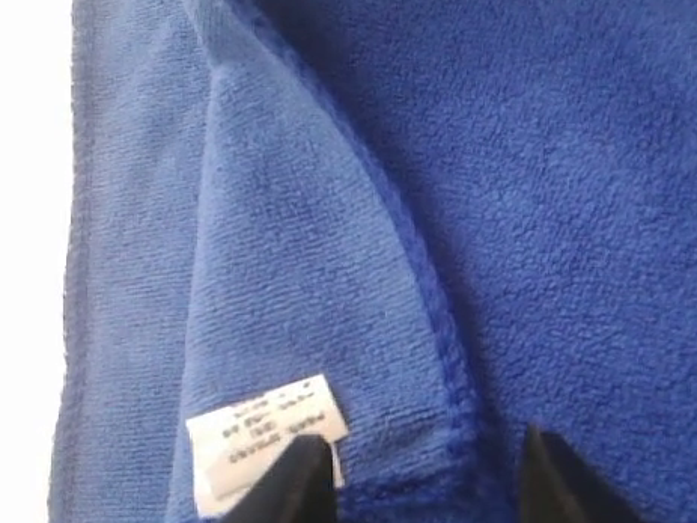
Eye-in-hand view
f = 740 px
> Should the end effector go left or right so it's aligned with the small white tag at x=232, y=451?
Left
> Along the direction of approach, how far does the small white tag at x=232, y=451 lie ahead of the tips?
1.1 centimeters
